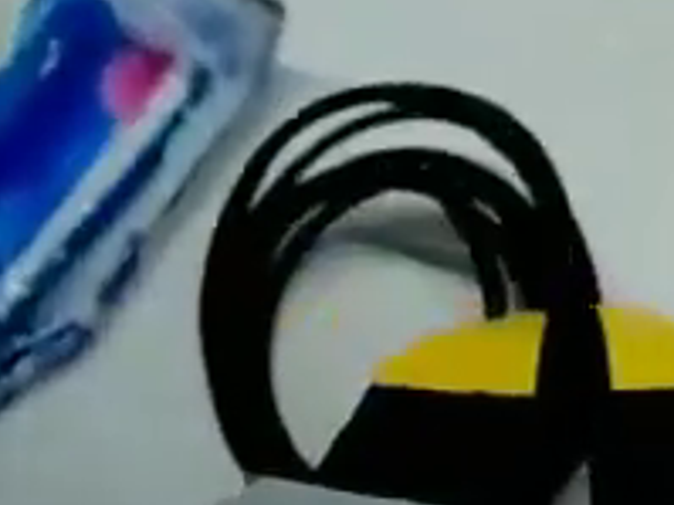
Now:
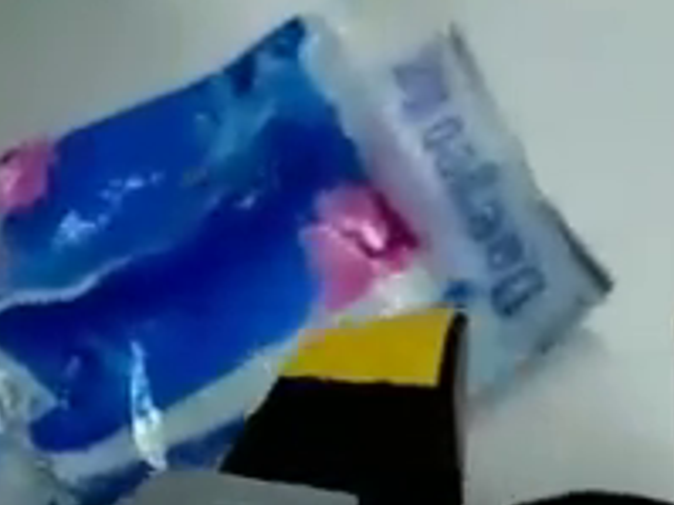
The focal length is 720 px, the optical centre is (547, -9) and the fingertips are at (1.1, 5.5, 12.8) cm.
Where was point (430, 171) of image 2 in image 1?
[166, 10]
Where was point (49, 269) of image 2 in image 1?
out of view
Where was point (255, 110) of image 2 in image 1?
[41, 7]
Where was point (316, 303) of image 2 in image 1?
[114, 128]
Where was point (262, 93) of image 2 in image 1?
out of view
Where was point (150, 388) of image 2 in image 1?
[14, 240]
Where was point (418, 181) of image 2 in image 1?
[160, 20]
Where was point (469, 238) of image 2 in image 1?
[199, 37]
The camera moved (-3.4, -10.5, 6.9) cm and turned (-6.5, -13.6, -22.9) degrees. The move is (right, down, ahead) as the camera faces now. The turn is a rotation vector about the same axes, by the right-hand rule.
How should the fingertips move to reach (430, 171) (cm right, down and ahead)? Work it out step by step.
Match in image 1: (166, 10)
Lens distortion: large, but it mostly cancels out here
Without the rotation = (166, 10) rotated by (6.5, 13.6, 22.9) degrees = (392, -175)
Disparity in y = -175 - 171 = -346 px
Pixels from centre = -175 - (-9) = -166 px
Depth = (focal length * move down - pixels from centre * move ahead) / disparity = (720 * (-10.5) - (-166) * 6.9) / (-346) = (-7560 - (-1145.4)) / (-346) = -6414.6 / (-346) = 18.5 cm
Right of the camera: about -3.1 cm
Down from the camera: about 4.8 cm
Offset = (right, down, depth) - fingertips = (-3.1, 4.8, 18.5) - (1.1, 5.5, 12.8) = (-4.2, -0.7, 5.7) cm
Is that point where the fingertips would close? no
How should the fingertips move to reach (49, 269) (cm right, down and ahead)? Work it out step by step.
Match in image 1: out of view, so can't triangulate
Depth by eye: about 13.8 cm
Right of the camera: about -12.5 cm
Down from the camera: about 7.0 cm
Offset = (right, down, depth) - fingertips = (-12.5, 7.0, 13.8) - (1.1, 5.5, 12.8) = (-13.6, 1.5, 1.0) cm
Is that point where the fingertips would close? no
